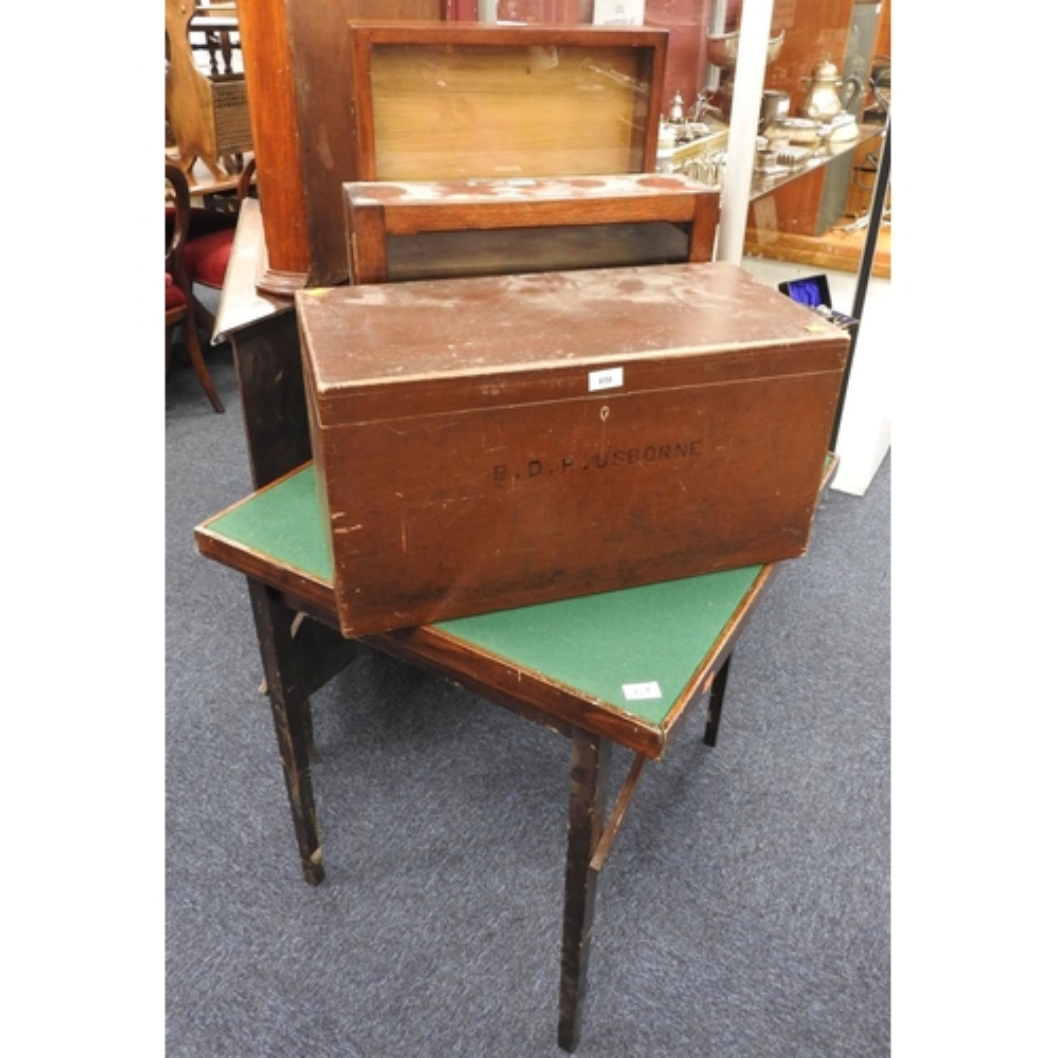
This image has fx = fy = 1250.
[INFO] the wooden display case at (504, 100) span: 0.56 m
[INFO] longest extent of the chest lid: 0.78 m
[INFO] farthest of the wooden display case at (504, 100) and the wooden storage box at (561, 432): the wooden display case
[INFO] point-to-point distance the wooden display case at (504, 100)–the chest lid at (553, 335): 0.71 m
